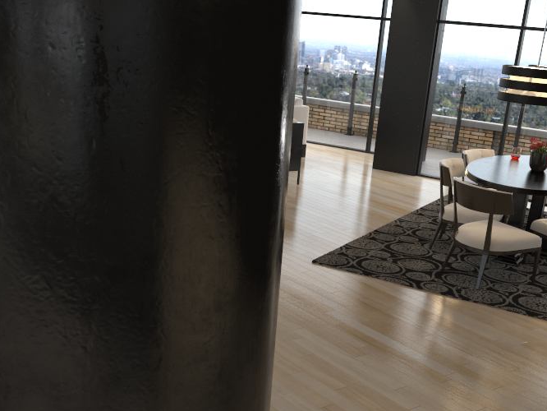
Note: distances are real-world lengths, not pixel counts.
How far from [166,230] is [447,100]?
30.8ft

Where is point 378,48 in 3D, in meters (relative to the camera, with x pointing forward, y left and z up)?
(11.60, -1.62, 2.40)

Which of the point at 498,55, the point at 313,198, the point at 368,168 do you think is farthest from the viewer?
the point at 368,168

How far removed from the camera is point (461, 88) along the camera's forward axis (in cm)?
987

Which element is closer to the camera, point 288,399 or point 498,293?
point 288,399

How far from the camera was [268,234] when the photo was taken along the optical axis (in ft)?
3.89

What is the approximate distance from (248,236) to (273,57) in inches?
10.6

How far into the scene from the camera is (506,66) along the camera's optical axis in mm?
5786

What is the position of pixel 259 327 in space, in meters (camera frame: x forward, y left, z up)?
(1.22, 0.02, -0.21)

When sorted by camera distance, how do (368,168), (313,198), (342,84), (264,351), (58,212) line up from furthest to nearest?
1. (342,84)
2. (368,168)
3. (313,198)
4. (264,351)
5. (58,212)

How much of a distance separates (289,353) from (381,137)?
6600mm

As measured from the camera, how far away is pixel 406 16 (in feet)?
32.8

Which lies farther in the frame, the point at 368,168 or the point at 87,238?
the point at 368,168

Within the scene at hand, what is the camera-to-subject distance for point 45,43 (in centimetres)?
96

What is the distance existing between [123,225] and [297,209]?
6831 millimetres

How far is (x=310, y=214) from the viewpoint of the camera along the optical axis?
7645mm

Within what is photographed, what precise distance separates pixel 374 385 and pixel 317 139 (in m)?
8.77

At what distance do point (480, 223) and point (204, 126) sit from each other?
5262 mm

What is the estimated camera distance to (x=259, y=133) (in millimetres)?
1111

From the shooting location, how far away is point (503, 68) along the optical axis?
19.1 ft

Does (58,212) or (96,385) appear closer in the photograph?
(58,212)

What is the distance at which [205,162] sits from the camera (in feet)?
3.48

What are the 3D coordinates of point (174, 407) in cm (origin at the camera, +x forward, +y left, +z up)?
(113, 16, -32)
